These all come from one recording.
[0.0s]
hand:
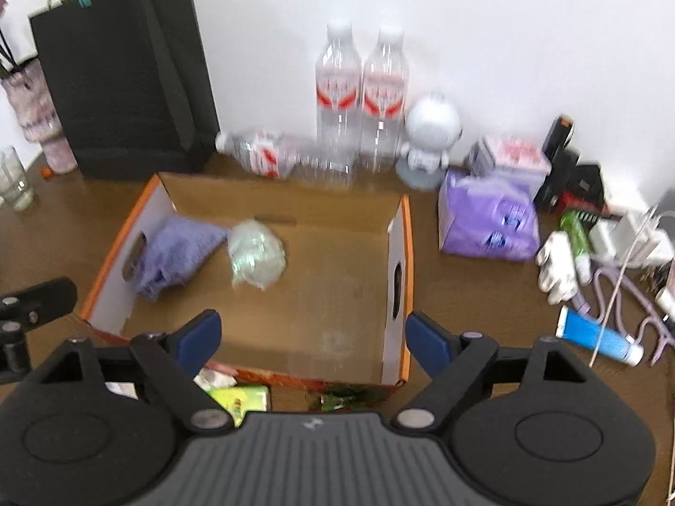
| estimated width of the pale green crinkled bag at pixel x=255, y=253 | 63 mm |
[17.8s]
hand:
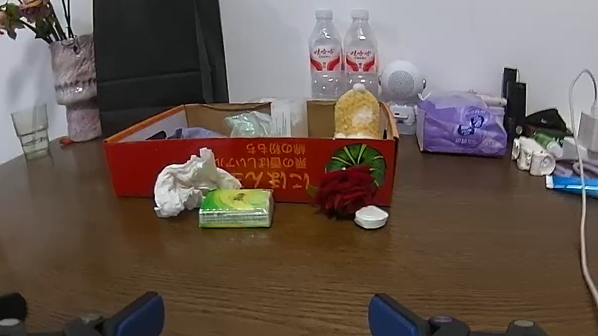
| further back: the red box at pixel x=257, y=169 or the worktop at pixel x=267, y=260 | the red box |
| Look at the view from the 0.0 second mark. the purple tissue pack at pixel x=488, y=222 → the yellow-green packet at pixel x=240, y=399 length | 346 mm |
